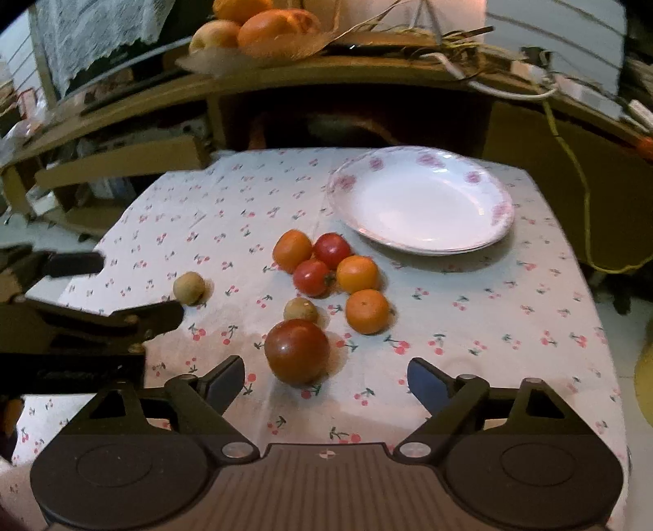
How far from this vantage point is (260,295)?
9.83 inches

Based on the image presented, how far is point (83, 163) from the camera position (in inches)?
18.01

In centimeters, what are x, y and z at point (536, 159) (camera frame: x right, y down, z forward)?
(30.2, -18.7, 33.8)

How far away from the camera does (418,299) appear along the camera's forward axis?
231 millimetres

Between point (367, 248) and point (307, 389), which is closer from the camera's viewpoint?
point (307, 389)

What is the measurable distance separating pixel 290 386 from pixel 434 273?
14.9cm

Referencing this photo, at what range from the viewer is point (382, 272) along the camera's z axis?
0.826 ft

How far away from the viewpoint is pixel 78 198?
0.680 metres

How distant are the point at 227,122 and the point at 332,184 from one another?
262 millimetres

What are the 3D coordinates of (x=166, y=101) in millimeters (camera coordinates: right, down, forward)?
(-243, -277, 339)

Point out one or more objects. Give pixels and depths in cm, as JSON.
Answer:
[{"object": "big dark red fruit", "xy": [297, 351], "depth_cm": 17.4}]

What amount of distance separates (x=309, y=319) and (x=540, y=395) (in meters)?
0.162

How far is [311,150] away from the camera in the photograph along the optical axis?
0.410 meters

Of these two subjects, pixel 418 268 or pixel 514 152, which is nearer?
pixel 418 268

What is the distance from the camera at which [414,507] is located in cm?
4.0

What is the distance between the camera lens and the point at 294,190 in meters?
0.346

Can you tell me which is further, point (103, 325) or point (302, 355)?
point (302, 355)

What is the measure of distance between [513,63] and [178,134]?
2.230 feet
